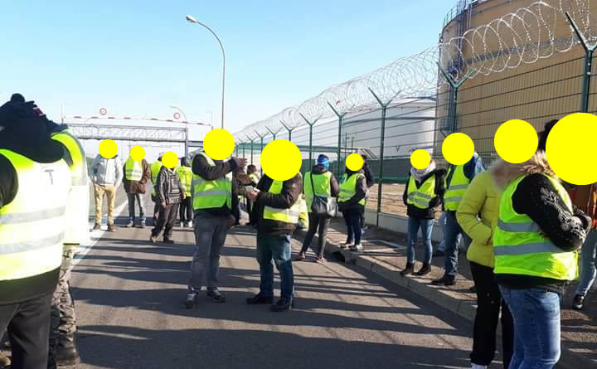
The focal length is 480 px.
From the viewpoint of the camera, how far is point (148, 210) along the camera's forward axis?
1617cm

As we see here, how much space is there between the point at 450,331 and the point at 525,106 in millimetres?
4393

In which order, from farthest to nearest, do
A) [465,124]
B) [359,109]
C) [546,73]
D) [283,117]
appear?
[283,117] > [359,109] > [465,124] > [546,73]

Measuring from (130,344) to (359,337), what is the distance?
2.03 meters

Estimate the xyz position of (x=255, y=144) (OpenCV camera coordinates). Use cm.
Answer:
(-177, -165, 1972)

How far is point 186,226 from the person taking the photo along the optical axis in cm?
1210

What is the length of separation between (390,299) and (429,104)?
5686 millimetres

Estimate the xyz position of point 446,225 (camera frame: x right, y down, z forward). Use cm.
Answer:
(185, 51, 596)

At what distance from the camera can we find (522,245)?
2566 millimetres

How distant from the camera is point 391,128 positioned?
11312 millimetres

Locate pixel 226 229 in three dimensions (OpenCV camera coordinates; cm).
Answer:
(-81, 51, 541)

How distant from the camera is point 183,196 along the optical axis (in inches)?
400

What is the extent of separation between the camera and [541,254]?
2514mm

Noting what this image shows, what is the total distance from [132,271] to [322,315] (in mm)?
3228

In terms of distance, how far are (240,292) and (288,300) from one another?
39.5 inches

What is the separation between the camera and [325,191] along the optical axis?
772 cm

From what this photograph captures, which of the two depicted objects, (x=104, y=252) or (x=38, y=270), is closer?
(x=38, y=270)

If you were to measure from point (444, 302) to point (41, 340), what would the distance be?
4318 mm

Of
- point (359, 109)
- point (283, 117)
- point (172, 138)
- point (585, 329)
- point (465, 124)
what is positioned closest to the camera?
point (585, 329)

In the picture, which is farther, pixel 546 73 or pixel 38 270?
pixel 546 73

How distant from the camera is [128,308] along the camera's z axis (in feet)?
16.6

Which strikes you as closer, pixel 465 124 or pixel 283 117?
pixel 465 124

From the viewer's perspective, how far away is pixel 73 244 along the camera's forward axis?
139 inches
